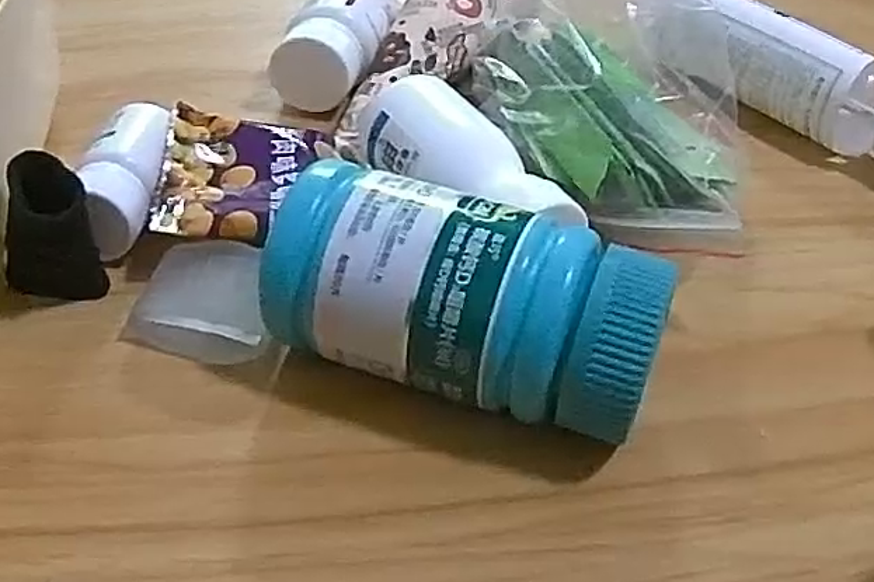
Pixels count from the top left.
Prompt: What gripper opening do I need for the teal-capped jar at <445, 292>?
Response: 0.04 meters

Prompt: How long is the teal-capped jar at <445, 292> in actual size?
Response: 0.09 meters

